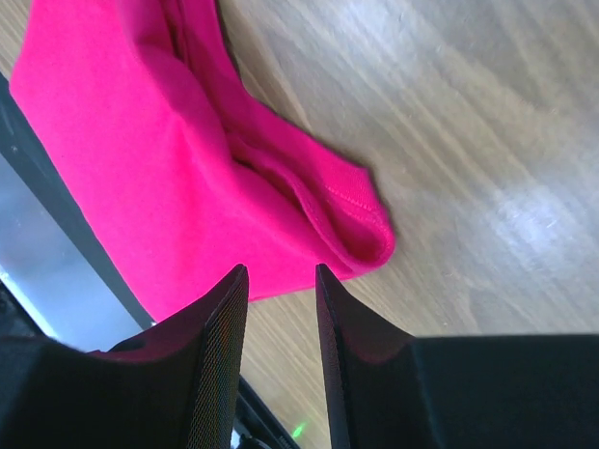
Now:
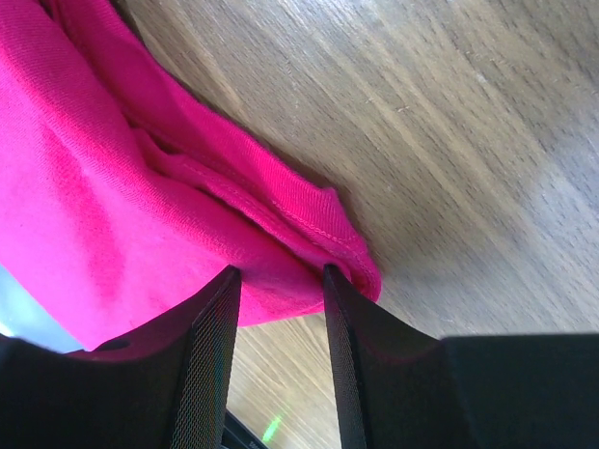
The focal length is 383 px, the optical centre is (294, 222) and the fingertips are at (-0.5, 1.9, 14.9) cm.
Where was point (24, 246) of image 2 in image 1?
[128, 225]
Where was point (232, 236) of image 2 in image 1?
[283, 213]
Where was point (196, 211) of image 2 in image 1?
[260, 194]
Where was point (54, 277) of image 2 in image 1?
[146, 253]
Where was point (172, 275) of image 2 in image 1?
[237, 248]
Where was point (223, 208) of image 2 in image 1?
[278, 192]
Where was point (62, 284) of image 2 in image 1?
[150, 257]
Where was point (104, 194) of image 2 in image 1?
[202, 178]
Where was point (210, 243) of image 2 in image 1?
[268, 219]
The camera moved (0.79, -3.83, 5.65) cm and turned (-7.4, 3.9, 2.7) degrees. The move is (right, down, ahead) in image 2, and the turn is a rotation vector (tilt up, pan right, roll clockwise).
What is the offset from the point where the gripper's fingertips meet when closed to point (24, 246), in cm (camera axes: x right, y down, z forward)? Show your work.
Same point in image 1: (128, 225)
Lens distortion: small
With the camera's turn undone = (128, 225) rotated by (7.4, -3.9, -2.7) degrees = (94, 183)
Shift in x = 94 - 24 = 70 px
Pixels from centre = 94 - 294 = -200 px
Depth = (focal length * move right - pixels from centre * move ahead) / shift = (383 * 0.79 - (-200) * 5.65) / 70 = (302.57 - (-1130)) / 70 = 1432.57 / 70 = 20.5 cm
Right of the camera ≈ -14.7 cm
Down from the camera ≈ 1.3 cm
Offset = (right, down, depth) - fingertips = (-14.7, 1.3, 20.5) - (-0.5, 1.9, 14.9) = (-14.2, -0.6, 5.6) cm
Between the fingers? no
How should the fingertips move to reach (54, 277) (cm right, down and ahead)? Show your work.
Same point in image 1: (146, 253)
Lens distortion: small
With the camera's turn undone = (146, 253) rotated by (7.4, -3.9, -2.7) degrees = (116, 211)
Shift in y = 211 - 277 = -66 px
Pixels from centre = 211 - 222 = -11 px
Depth = (focal length * move down - pixels from centre * move ahead) / shift = (383 * (-3.83) - (-11) * 5.65) / (-66) = (-1466.89 - (-62.15)) / (-66) = -1404.74 / (-66) = 21.3 cm
Right of the camera ≈ -13.5 cm
Down from the camera ≈ 3.1 cm
Offset = (right, down, depth) - fingertips = (-13.5, 3.1, 21.3) - (-0.5, 1.9, 14.9) = (-13.0, 1.2, 6.4) cm
Between the fingers? no
